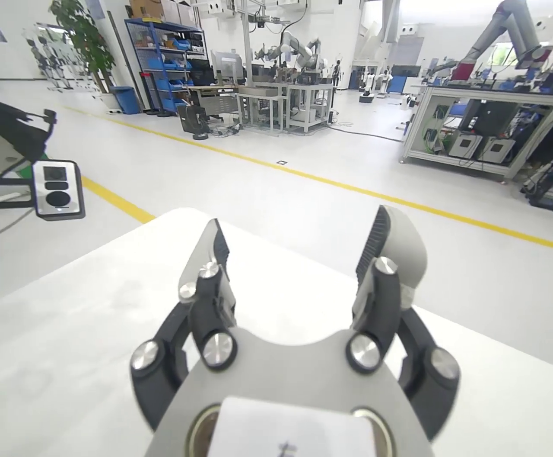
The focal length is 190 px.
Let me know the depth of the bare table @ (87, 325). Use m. roughly 0.319 m
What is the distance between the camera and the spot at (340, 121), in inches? roughly 183.9 in
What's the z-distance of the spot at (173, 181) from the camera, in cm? roughly 207.7 cm
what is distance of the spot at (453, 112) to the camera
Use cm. roughly 255.0 cm
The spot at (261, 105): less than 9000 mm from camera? yes
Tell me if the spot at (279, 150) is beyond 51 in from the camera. yes
